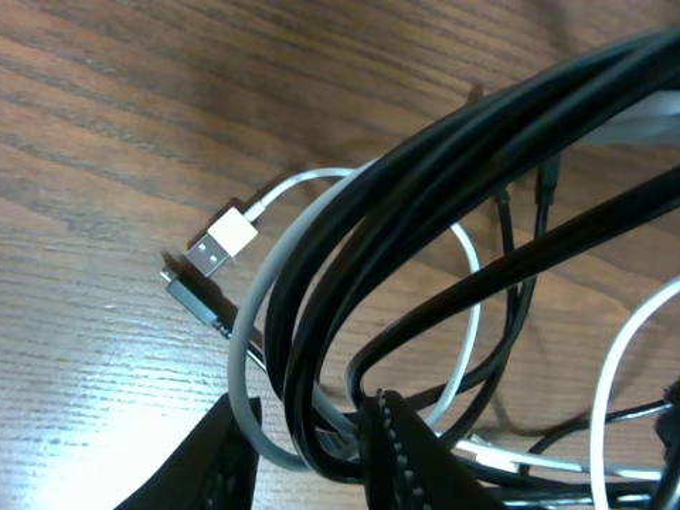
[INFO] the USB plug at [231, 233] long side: 3 cm
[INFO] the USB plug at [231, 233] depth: 18 cm
